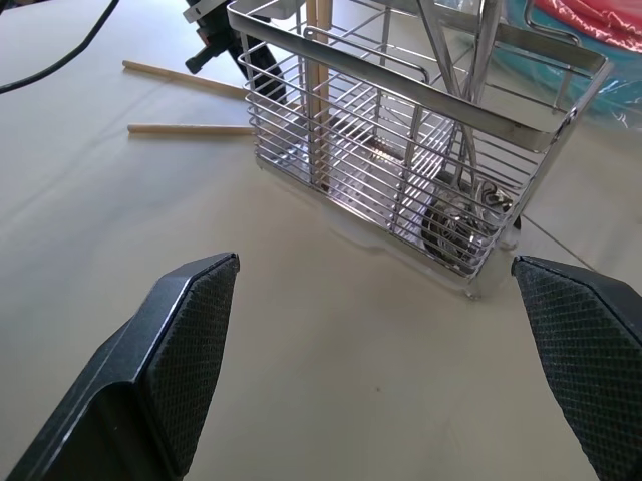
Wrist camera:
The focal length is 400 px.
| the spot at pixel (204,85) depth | 44.8 cm. |
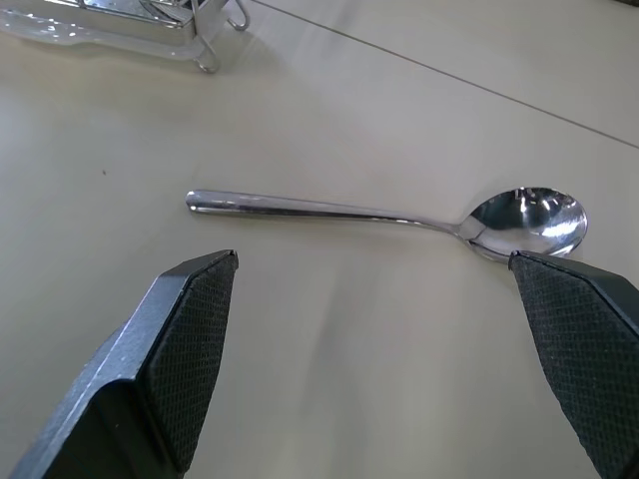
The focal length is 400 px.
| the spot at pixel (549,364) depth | 8.5 cm. |
